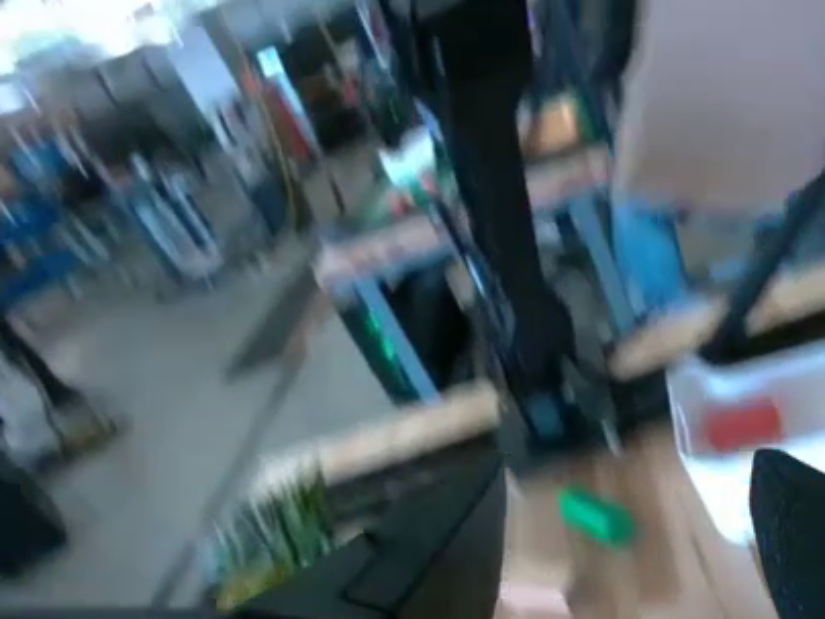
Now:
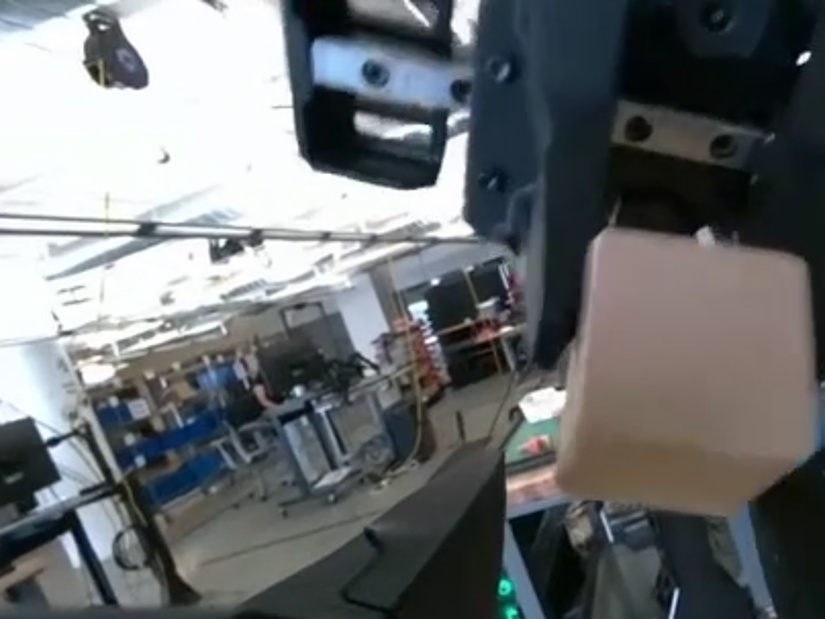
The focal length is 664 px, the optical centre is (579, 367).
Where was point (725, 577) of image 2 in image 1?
[533, 294]
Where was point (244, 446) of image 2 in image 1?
[96, 238]
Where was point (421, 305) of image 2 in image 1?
[275, 65]
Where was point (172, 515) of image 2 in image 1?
[35, 321]
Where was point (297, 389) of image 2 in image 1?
[141, 169]
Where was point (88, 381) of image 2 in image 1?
out of view
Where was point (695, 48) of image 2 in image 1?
moved
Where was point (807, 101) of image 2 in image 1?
moved
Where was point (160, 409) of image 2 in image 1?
out of view
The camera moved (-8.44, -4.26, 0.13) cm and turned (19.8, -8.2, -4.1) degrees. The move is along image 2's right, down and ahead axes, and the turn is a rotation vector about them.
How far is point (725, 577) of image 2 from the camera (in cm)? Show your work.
In image 1: (533, 294)
Lens distortion: small
With the camera's turn undone = (533, 294) rotated by (-19.8, 8.2, 4.1) degrees = (626, 527)
Shift in x = 626 − 725 = -99 px
Pixels from centre = 626 − 579 = 47 px
Depth = (focal length × move right − pixels from centre × move ahead) ÷ shift = (664 × (-8.44) − 47 × 0.13) ÷ (-99) = (-5604.16 − 6.11) ÷ (-99) = -5610.27 ÷ (-99) = 56.7 cm
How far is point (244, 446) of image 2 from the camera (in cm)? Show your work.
In image 1: (96, 238)
Lens distortion: small
With the camera's turn undone = (96, 238) rotated by (-19.8, 8.2, 4.1) degrees = (235, 443)
Shift in x = 235 − 244 = -9 px, too small to triangulate
Estimated depth ≈ 528.1 cm
